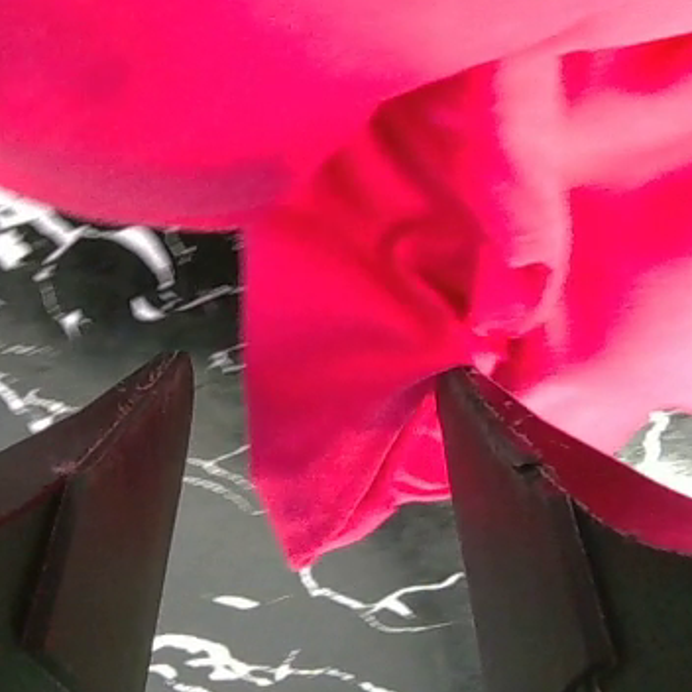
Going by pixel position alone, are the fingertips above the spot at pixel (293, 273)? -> No.
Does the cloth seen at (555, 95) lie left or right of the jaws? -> Right.
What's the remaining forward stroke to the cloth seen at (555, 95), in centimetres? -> Around 2.0 centimetres.
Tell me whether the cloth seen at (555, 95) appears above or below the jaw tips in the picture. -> Above.
